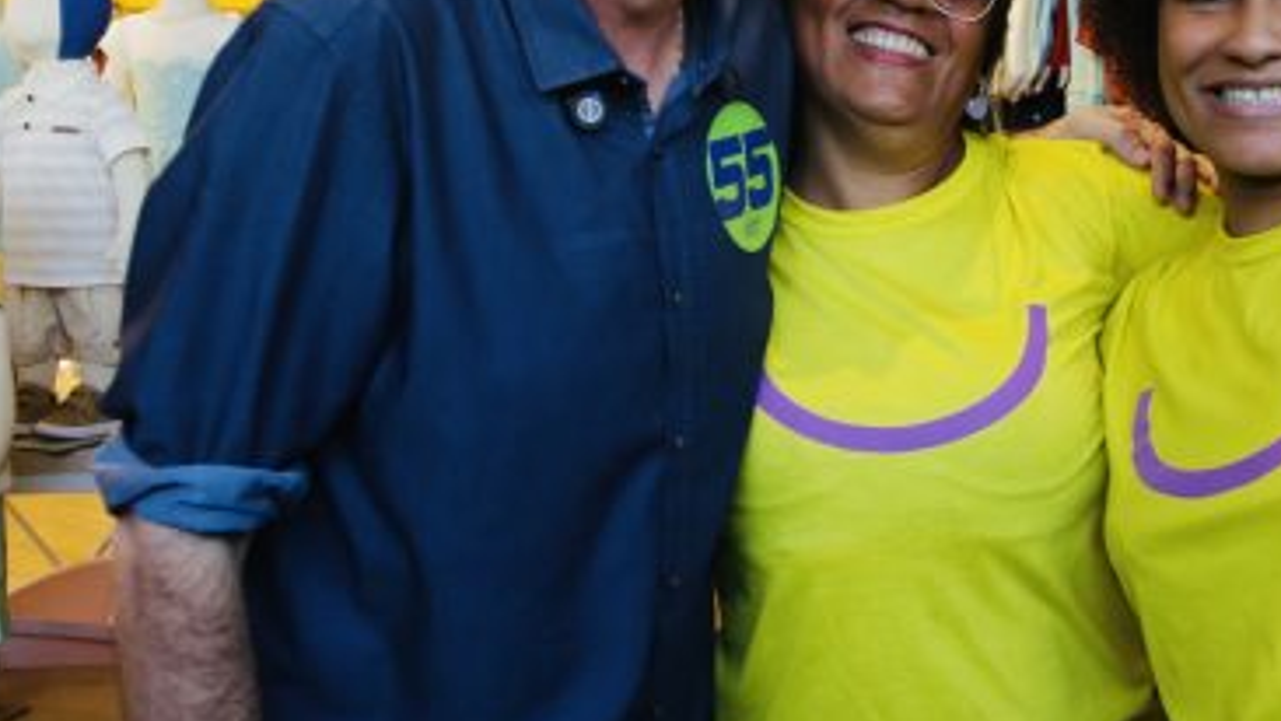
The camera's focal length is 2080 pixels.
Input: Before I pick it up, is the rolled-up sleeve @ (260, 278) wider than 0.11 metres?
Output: yes
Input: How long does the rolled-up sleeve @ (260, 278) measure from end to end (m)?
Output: My estimate is 0.32 metres.
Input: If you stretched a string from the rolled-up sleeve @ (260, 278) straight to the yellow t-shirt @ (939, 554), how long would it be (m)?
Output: Close to 0.48 metres.
